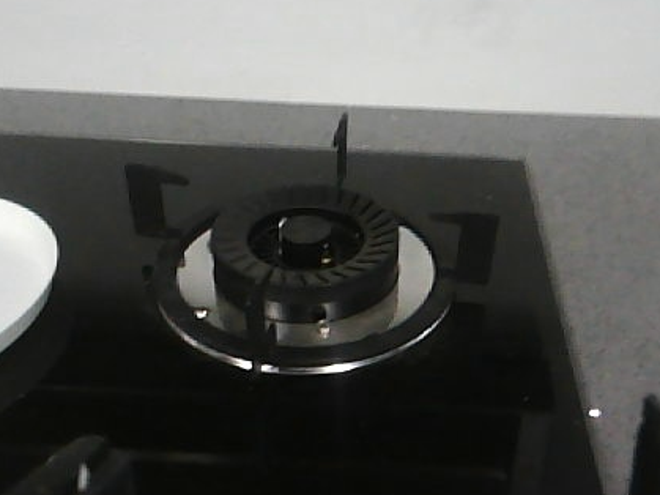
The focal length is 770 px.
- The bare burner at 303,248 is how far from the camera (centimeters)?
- about 44.1 cm
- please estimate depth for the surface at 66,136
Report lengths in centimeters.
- about 63.4 cm
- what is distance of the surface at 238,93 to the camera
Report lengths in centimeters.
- about 70.9 cm
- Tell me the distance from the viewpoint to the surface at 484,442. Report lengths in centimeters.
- about 36.3 cm
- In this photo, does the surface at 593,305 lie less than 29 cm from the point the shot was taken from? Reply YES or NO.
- NO
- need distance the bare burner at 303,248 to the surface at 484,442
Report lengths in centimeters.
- about 15.0 cm
